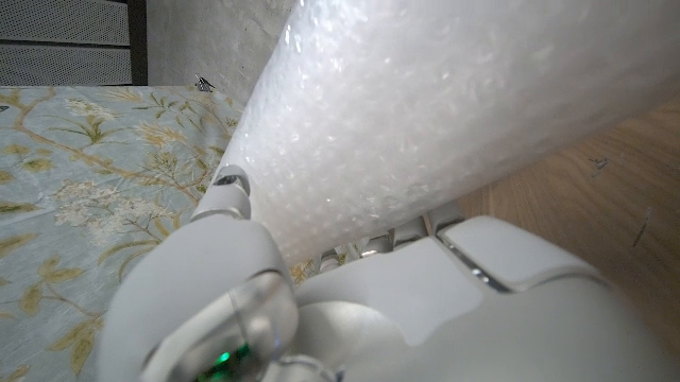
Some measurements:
camera-to-pixel (x=113, y=27) distance: 111.6 cm
pixel (x=118, y=42) distance to camera: 116.3 cm
nearer of pixel (x=496, y=209) and pixel (x=245, y=51): pixel (x=496, y=209)
